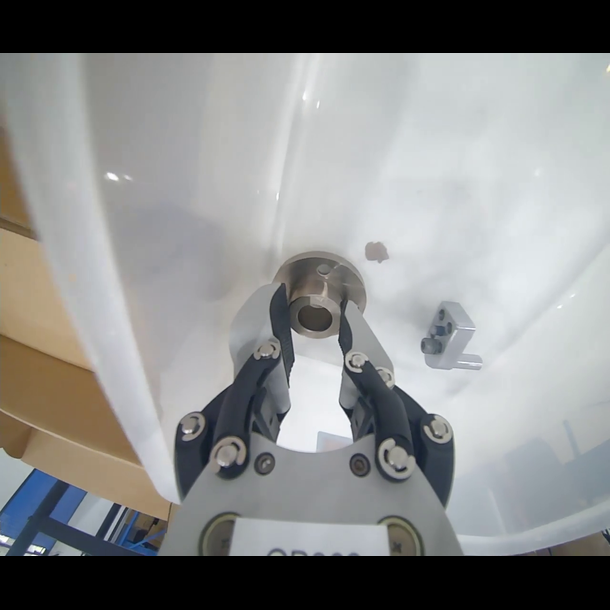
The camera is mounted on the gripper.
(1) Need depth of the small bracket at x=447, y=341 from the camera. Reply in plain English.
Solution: Around 0.133 m.
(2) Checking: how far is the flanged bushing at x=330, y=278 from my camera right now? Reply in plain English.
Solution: Depth: 0.126 m.
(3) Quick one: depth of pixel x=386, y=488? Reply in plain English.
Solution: It's roughly 0.055 m from the lens.
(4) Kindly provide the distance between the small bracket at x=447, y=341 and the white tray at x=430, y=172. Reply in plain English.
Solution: Just about 0.092 m.
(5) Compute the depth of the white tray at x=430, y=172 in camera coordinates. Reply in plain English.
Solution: It's about 0.098 m away.
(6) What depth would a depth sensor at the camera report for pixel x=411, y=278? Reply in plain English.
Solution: Close to 0.129 m.
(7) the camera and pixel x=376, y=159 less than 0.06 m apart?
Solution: No.
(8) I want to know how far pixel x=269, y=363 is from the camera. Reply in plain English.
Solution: 0.089 m.
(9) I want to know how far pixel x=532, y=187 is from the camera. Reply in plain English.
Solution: Its depth is about 0.095 m.
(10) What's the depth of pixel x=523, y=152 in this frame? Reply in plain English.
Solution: Approximately 0.089 m.
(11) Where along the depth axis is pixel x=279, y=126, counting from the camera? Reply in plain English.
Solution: Somewhere near 0.095 m.
